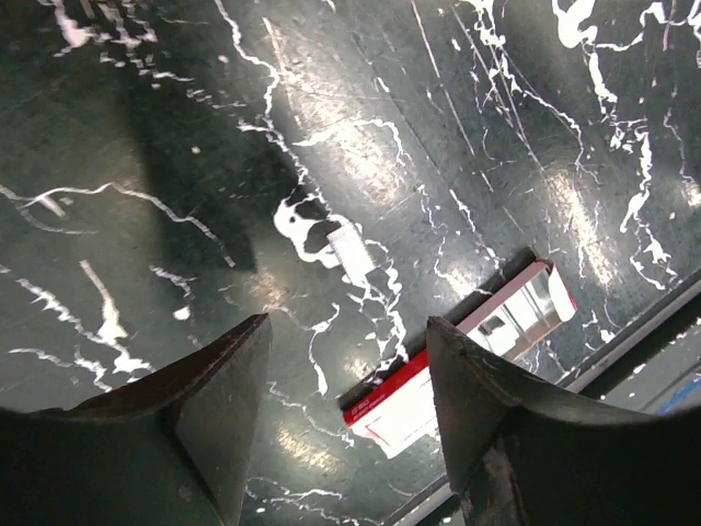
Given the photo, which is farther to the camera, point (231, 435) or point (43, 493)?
point (231, 435)

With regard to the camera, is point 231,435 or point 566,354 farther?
point 566,354

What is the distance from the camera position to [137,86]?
0.424 ft

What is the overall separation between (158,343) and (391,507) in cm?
18.7

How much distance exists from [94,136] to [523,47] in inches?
6.04

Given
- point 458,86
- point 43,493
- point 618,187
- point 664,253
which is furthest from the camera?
point 664,253

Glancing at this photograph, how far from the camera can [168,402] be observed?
7.2 cm

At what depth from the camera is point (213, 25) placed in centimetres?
12.8

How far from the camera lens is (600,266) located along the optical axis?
0.744 feet

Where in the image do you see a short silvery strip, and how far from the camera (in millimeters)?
(351, 250), 177 millimeters

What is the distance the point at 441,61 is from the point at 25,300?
0.170 m

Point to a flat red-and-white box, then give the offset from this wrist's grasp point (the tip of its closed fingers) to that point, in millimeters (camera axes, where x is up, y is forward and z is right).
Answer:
(408, 403), offset (-49, 63, 30)

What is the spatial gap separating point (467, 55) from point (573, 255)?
119mm

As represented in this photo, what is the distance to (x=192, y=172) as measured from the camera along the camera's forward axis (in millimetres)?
145

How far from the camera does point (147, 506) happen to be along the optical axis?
66mm

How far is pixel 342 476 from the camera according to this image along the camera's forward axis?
0.240 meters

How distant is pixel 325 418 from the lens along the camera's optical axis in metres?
0.216

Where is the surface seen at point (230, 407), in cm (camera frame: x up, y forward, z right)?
(-3.4, 10.4, -3.0)

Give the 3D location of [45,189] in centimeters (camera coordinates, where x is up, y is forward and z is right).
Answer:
(2.5, 13.4, -9.7)
